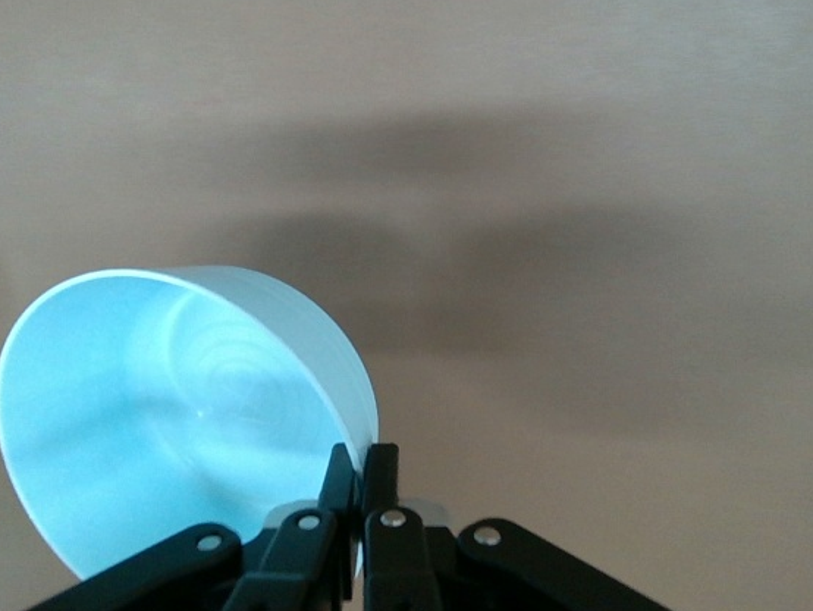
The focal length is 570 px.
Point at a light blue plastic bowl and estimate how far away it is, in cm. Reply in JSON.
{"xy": [169, 401], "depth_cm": 19.1}
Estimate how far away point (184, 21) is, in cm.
29.5
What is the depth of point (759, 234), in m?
0.248
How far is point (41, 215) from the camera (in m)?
0.357
